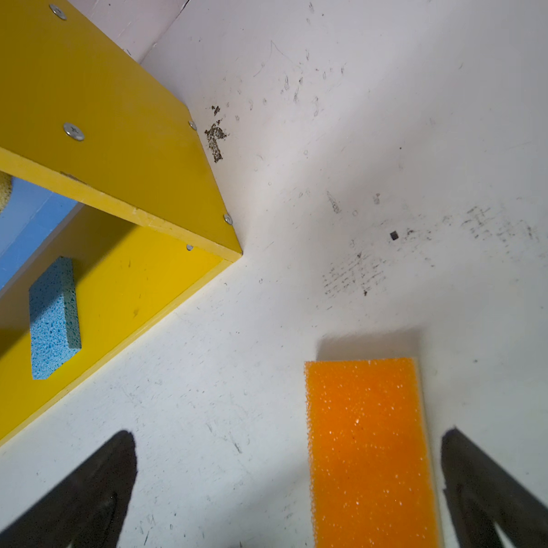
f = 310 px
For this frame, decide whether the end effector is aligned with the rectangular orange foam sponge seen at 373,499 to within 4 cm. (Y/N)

N

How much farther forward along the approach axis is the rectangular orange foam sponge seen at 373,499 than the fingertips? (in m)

approx. 0.037 m

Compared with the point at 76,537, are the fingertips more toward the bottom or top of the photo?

top

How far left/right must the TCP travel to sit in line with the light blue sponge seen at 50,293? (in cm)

29.1 cm left

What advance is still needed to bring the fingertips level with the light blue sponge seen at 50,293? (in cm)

approx. 25.8 cm

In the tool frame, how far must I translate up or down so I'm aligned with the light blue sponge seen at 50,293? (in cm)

10.2 cm down

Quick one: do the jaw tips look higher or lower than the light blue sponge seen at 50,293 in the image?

lower

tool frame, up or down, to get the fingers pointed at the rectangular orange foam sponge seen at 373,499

down

